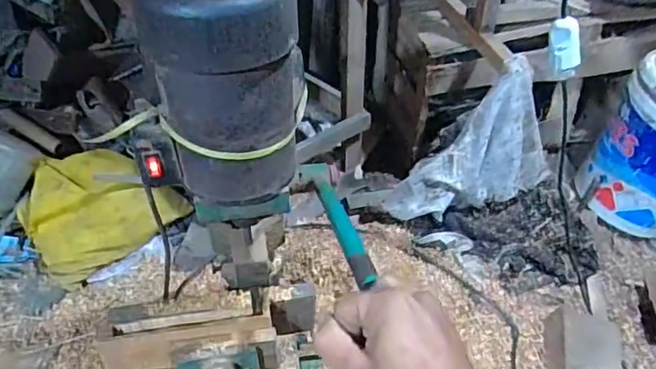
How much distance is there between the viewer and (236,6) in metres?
0.417

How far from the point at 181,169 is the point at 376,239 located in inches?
24.40

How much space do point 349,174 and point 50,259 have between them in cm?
68.6

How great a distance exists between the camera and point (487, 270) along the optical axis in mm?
1106

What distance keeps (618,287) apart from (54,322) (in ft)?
3.827

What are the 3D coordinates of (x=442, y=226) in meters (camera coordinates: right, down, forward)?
(0.242, 0.090, 1.152)

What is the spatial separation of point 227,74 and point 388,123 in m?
1.146

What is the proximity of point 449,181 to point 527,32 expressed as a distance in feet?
1.123

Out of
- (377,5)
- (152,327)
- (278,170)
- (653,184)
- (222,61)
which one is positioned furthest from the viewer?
(377,5)

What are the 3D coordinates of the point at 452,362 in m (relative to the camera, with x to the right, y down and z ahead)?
(0.075, 0.107, 0.323)

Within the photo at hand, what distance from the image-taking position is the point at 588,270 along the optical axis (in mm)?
1181

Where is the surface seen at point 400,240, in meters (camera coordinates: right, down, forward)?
(0.146, 0.113, 1.102)

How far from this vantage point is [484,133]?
3.538ft

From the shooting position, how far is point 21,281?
1.148 metres

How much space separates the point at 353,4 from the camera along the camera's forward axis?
3.514ft

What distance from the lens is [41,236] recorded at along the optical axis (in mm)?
1151

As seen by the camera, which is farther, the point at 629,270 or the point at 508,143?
the point at 629,270

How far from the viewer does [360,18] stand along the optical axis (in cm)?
109.7

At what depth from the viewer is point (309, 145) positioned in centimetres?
123.5

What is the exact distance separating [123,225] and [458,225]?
0.699 metres

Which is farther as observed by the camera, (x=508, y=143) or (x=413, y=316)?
(x=508, y=143)

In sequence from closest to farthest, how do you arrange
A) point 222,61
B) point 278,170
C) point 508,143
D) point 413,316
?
1. point 413,316
2. point 222,61
3. point 278,170
4. point 508,143

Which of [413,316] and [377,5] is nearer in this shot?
[413,316]
